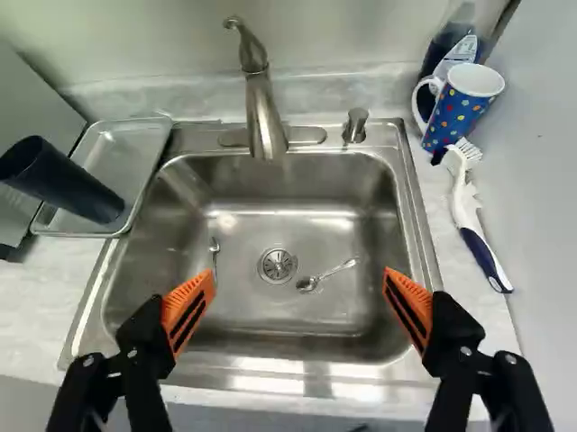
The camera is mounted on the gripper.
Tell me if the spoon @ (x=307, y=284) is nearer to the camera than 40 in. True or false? true
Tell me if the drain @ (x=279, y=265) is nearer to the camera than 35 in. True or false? true
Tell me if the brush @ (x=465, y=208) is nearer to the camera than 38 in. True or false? true
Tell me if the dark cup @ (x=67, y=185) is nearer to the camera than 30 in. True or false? true
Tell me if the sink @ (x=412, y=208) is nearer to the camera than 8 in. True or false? false
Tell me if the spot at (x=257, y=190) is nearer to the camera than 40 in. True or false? true
